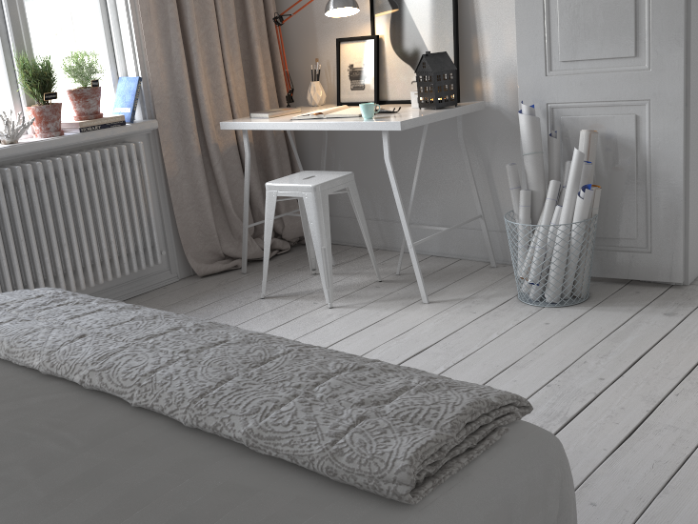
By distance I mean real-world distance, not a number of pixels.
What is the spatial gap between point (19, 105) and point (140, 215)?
2.37ft

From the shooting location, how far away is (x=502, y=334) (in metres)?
3.16

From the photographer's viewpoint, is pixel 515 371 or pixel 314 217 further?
pixel 314 217

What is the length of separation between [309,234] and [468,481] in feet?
9.68

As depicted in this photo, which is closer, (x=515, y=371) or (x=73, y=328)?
(x=73, y=328)

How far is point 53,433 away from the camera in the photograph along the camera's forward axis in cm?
141

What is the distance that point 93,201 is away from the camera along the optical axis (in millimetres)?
3775

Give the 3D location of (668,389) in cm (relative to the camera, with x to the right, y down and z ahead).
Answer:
(98, 39, 260)

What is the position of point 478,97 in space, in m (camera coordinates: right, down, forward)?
(0.60, -0.76, 3.89)

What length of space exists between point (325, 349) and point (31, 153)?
2485 millimetres

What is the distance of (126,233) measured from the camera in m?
3.93

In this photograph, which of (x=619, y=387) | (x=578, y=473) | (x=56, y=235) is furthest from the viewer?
(x=56, y=235)

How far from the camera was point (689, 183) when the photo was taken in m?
3.38

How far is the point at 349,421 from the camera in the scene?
1269mm

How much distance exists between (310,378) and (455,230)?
2832mm

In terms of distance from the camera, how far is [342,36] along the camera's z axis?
431 cm

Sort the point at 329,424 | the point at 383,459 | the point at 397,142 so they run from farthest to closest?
the point at 397,142
the point at 329,424
the point at 383,459

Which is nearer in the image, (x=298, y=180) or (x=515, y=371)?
(x=515, y=371)

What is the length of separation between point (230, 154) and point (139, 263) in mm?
745

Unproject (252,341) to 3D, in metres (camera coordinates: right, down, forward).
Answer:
(-0.19, 0.15, 1.63)

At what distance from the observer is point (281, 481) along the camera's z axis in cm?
122

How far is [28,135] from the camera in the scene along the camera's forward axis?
12.2 ft

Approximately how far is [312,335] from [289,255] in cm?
128
